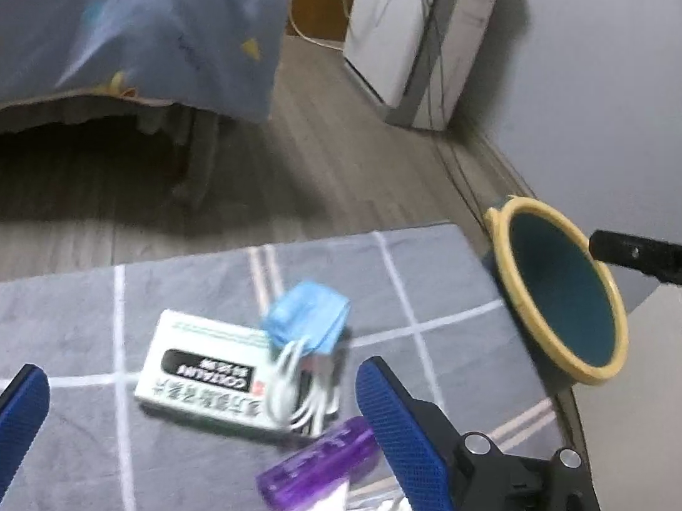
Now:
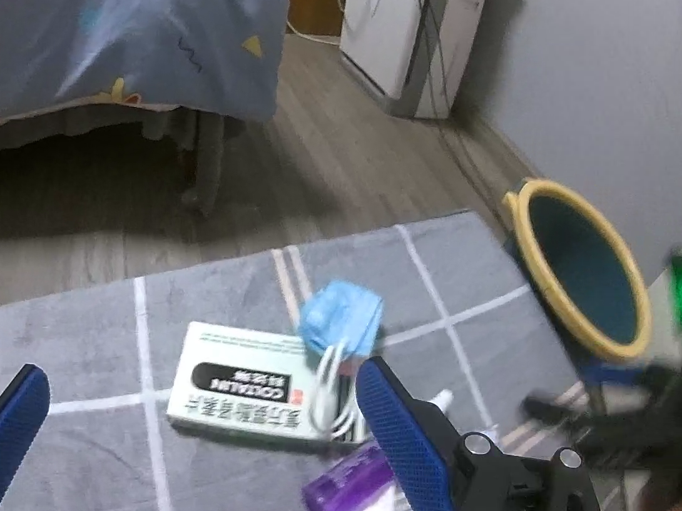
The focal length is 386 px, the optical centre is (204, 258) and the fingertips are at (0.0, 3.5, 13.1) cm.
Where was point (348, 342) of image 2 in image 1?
[309, 340]
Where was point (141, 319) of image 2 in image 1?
[118, 304]
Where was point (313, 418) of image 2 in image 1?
[271, 409]
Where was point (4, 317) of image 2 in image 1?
out of view
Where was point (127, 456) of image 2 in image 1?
[95, 432]
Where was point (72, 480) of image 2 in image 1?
[42, 452]
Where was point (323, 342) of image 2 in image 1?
[286, 338]
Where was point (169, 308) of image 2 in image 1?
[146, 296]
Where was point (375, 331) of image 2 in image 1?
[338, 331]
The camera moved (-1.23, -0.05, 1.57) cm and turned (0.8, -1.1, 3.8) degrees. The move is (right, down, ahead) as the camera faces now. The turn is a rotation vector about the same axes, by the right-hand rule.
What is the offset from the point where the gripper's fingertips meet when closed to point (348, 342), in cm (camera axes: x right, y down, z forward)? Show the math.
In image 1: (309, 340)
Lens distortion: too large to triangulate
Estimated depth ≈ 22.5 cm
Right of the camera ≈ 9.0 cm
Down from the camera ≈ 5.3 cm
Offset = (right, down, depth) − fingertips = (9.0, 5.3, 22.5) − (0.0, 3.5, 13.1) = (9.0, 1.8, 9.4) cm
Between the fingers? no
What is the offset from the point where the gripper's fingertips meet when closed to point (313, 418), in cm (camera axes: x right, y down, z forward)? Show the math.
In image 1: (271, 409)
Lens distortion: too large to triangulate
Estimated depth ≈ 22.2 cm
Right of the camera ≈ 6.8 cm
Down from the camera ≈ 10.1 cm
Offset = (right, down, depth) − fingertips = (6.8, 10.1, 22.2) − (0.0, 3.5, 13.1) = (6.8, 6.6, 9.1) cm
Between the fingers? no
